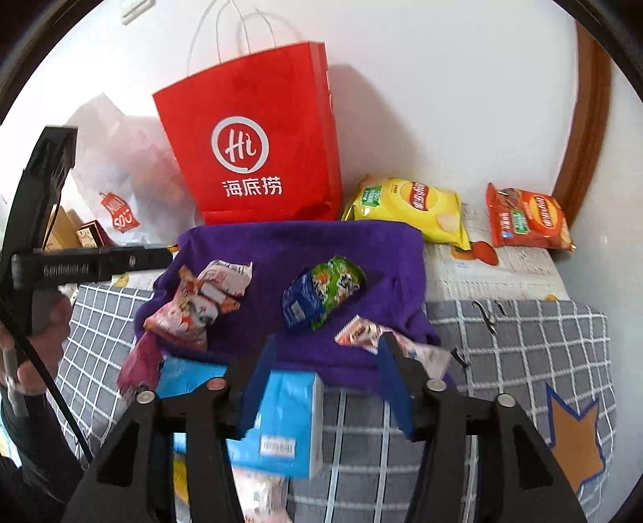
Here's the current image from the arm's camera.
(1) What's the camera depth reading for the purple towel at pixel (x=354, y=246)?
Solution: about 0.333 m
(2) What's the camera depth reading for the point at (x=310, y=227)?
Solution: about 0.339 m
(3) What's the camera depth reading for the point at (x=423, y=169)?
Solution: about 0.377 m
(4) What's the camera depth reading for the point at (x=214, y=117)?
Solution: about 0.244 m
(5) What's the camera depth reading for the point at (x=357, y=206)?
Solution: about 0.343 m
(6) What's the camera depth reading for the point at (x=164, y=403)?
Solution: about 0.065 m
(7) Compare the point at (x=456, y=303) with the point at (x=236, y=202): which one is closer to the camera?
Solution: the point at (x=456, y=303)
